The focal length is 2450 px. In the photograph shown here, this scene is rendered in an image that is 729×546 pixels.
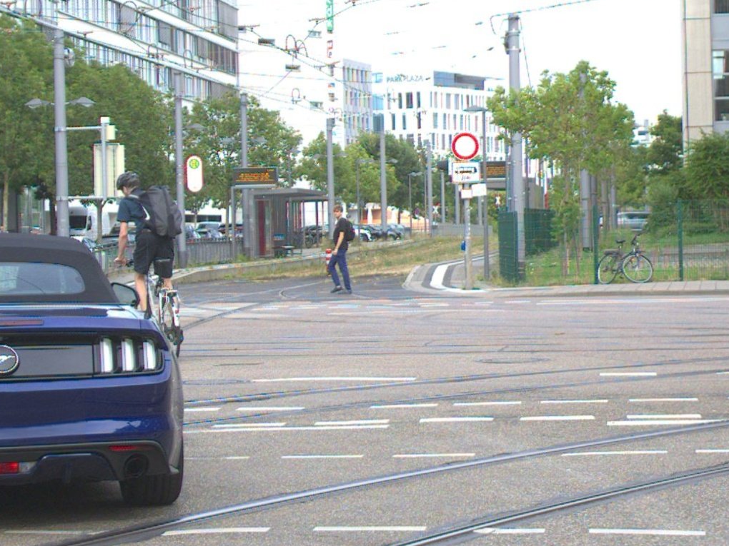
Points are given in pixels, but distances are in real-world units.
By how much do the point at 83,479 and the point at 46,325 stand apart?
2.33 feet

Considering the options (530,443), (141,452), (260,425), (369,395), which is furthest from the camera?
(369,395)

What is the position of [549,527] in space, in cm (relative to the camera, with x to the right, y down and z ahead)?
(83, 114, 1103)

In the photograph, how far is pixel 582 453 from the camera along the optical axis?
46.7ft

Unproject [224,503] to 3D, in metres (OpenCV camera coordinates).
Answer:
(-0.69, 1.13, 12.05)

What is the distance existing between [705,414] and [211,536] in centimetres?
640

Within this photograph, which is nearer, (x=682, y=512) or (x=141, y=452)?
(x=141, y=452)

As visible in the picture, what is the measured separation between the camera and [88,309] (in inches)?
448

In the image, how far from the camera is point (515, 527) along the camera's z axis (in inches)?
435

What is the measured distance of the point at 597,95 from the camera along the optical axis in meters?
55.8

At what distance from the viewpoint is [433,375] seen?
21.4m

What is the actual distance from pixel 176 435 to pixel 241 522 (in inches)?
25.4

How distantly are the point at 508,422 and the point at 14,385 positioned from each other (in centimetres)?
604

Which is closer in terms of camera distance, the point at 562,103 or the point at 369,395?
the point at 369,395

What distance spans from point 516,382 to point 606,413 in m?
3.45

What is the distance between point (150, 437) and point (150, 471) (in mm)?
174

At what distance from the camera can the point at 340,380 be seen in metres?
21.0

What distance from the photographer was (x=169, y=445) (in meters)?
11.0

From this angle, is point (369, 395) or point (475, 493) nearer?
point (475, 493)

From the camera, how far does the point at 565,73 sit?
188 feet

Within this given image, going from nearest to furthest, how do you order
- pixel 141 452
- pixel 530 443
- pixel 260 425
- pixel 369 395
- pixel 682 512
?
1. pixel 141 452
2. pixel 682 512
3. pixel 530 443
4. pixel 260 425
5. pixel 369 395

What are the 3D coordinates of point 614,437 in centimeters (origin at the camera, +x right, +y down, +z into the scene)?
(155, 101, 1520)

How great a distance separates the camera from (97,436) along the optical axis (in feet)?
35.5
